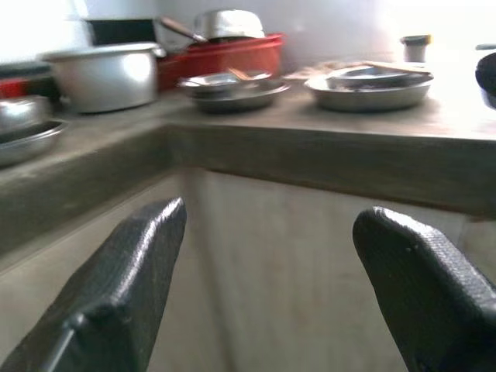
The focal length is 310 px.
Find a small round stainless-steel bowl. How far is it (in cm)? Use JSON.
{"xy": [221, 85], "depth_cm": 50.4}
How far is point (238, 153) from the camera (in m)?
0.481
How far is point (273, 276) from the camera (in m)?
0.590
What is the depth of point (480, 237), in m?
0.373
